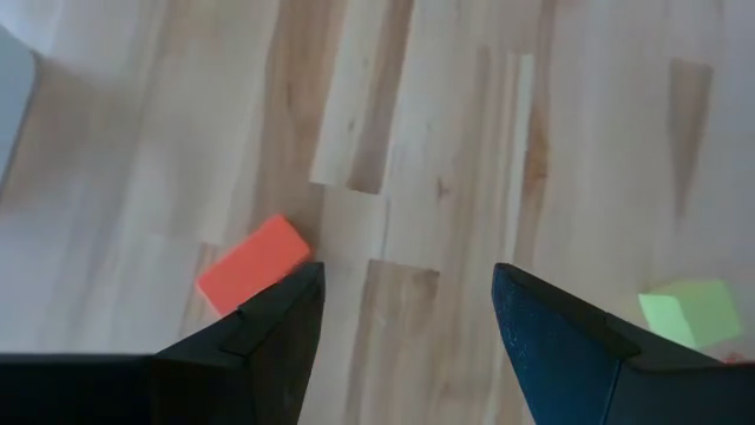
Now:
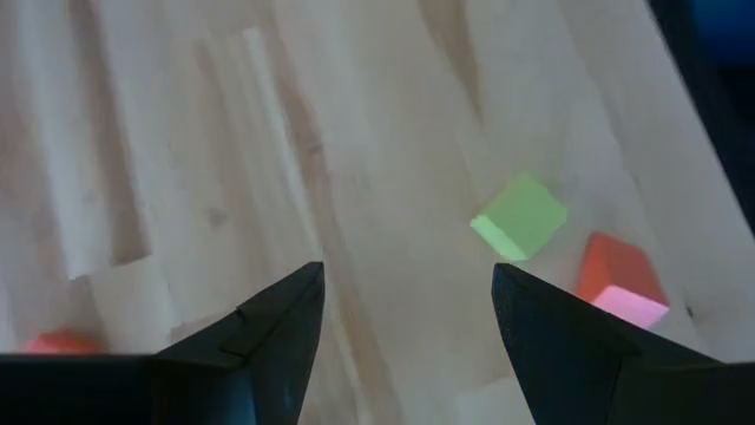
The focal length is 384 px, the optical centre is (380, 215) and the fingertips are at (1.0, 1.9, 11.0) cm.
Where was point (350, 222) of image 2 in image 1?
[544, 247]
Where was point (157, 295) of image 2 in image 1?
[372, 228]
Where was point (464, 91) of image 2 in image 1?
[674, 179]
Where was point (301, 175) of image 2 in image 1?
[521, 190]
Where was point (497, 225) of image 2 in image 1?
[681, 306]
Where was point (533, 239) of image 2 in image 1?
[707, 334]
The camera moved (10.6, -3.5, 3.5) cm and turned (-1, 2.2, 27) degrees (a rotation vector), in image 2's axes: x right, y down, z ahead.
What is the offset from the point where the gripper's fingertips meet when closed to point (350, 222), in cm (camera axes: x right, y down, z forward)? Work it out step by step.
In image 1: (544, 247)
Lens distortion: small
Corrected for the turn = (544, 247) rotated by (1, -2.2, -27) degrees = (523, 167)
Parallax in x = 523 - 350 = 173 px
Pixels from centre = 523 - 380 = 143 px
Depth = (focal length * move right - pixels from centre * move ahead) / parallax = (384 * 10.6 - 143 * 3.5) / 173 = (4070.4 - 500.5) / 173 = 3569.9 / 173 = 20.6 cm
Right of the camera = (x - centre x) * depth / focal length = (350 - 380) * 20.6 / 384 = -1.6 cm
Down from the camera = (y - centre y) * depth / focal length = (222 - 215) * 20.6 / 384 = 0.4 cm
From the fingertips = (right, down, depth) - fingertips = (-1.6, 0.4, 20.6) - (1.0, 1.9, 11.0) = (-2.6, -1.5, 9.6) cm
Would the fingertips close on that exact spot? no
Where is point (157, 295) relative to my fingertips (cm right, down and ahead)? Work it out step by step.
In image 1: (372, 228)
Lens distortion: small
Corrected for the turn = (372, 228) rotated by (1, -2.2, -27) degrees = (363, 227)
Parallax in x = 363 - 157 = 206 px
Pixels from centre = 363 - 380 = -17 px
Depth = (focal length * move right - pixels from centre * move ahead) / parallax = (384 * 10.6 - (-17) * 3.5) / 206 = (4070.4 - (-59.5)) / 206 = 4129.9 / 206 = 20.0 cm
Right of the camera = (x - centre x) * depth / focal length = (157 - 380) * 20.0 / 384 = -11.6 cm
Down from the camera = (y - centre y) * depth / focal length = (295 - 215) * 20.0 / 384 = 4.2 cm
From the fingertips = (right, down, depth) - fingertips = (-11.6, 4.2, 20.0) - (1.0, 1.9, 11.0) = (-12.6, 2.3, 9.0) cm
Would the fingertips close on that exact spot? no
